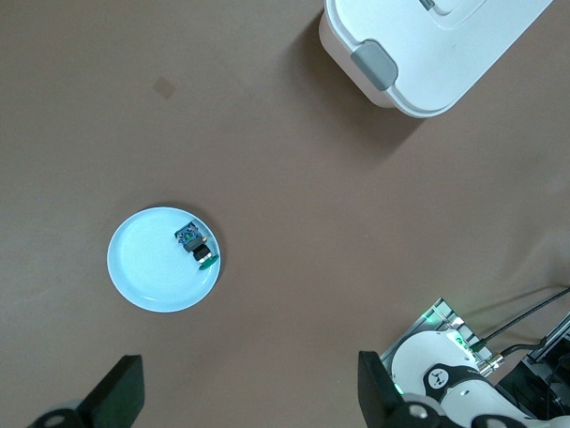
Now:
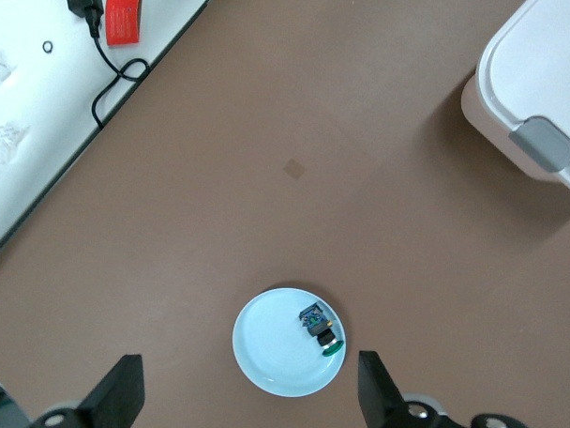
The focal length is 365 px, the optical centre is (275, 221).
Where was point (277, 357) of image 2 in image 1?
[156, 276]
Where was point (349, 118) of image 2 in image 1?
[218, 38]
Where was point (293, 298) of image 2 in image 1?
[168, 218]
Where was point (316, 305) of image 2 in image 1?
[191, 223]
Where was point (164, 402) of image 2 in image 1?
[35, 335]
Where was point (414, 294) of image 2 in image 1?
[281, 209]
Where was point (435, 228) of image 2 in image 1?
[298, 149]
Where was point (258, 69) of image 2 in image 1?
out of view
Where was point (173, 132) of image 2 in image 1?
[21, 37]
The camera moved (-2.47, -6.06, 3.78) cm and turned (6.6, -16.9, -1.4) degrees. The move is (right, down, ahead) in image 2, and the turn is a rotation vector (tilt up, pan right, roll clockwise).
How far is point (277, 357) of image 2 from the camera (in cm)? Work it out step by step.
Same point in image 1: (156, 276)
Lens distortion: small
With the camera's turn undone = (156, 276) rotated by (-6.6, 16.9, 1.4) degrees = (265, 315)
Parallax in y = 315 − 357 = -42 px
Pixels from centre = 315 − 221 = 94 px
Depth = (focal length × move down − pixels from centre × move ahead) ÷ parallax = (365 × (-6.06) − 94 × 3.78) ÷ (-42) = (-2211.9 − 355.32) ÷ (-42) = -2567.22 ÷ (-42) = 61.1 cm
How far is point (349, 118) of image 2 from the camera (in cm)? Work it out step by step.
Same point in image 1: (218, 38)
Lens distortion: small
With the camera's turn undone = (218, 38) rotated by (-6.6, 16.9, 1.4) degrees = (330, 88)
Parallax in y = 88 − 118 = -30 px
Pixels from centre = 88 − 221 = -133 px
Depth = (focal length × move down − pixels from centre × move ahead) ÷ parallax = (365 × (-6.06) − (-133) × 3.78) ÷ (-30) = (-2211.9 − (-502.74)) ÷ (-30) = -1709.16 ÷ (-30) = 57.0 cm
